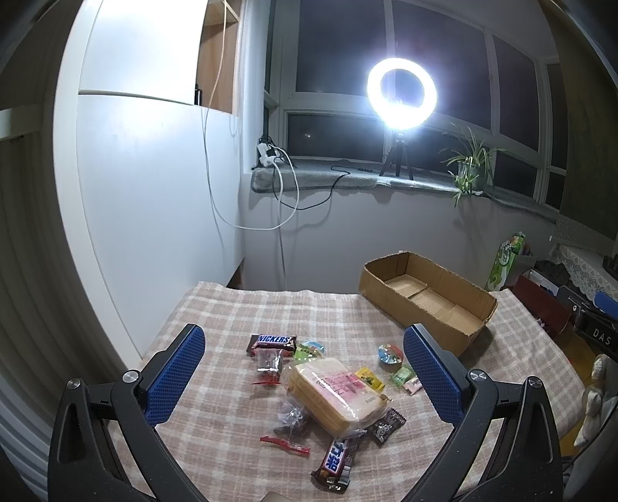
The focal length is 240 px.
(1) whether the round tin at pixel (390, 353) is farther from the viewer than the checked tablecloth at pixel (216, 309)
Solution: No
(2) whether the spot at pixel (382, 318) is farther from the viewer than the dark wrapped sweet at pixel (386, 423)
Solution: Yes
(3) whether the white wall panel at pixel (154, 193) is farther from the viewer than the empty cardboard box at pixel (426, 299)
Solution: No
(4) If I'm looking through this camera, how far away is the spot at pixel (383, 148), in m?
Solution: 1.362m
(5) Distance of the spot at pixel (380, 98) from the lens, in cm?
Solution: 65.8cm
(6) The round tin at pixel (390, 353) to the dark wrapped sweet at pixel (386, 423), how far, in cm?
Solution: 11.0cm
